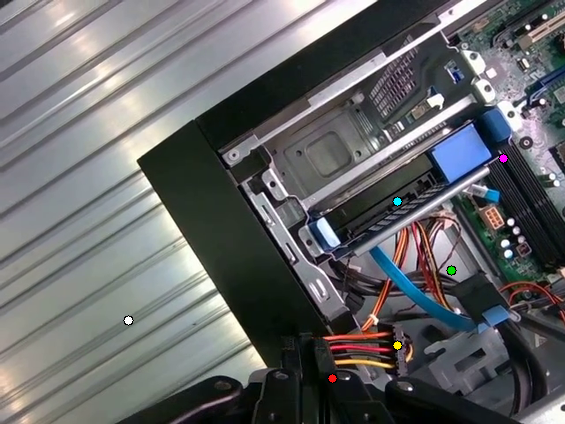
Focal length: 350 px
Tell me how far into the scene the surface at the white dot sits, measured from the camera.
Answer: 34.9 centimetres
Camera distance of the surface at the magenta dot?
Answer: 31.3 centimetres
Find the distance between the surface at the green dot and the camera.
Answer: 33.2 centimetres
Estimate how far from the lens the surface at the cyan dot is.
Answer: 18.7 centimetres
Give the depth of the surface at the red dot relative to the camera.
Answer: 10.6 centimetres
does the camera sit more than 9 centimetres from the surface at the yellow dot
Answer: Yes
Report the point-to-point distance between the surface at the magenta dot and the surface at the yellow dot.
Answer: 23.5 centimetres
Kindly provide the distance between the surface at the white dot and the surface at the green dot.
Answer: 32.2 centimetres
